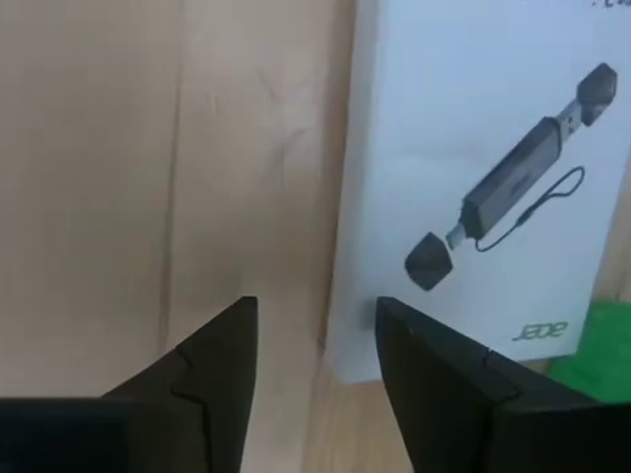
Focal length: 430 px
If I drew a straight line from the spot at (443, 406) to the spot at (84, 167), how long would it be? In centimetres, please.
Estimated: 9.0 centimetres.
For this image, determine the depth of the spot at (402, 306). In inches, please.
Estimated at 3.9 inches.
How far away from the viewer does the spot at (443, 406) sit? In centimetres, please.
Its depth is about 7.4 centimetres.
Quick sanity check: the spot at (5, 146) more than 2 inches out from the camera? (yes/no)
yes
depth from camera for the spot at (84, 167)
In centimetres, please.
It's roughly 9.6 centimetres from the lens.
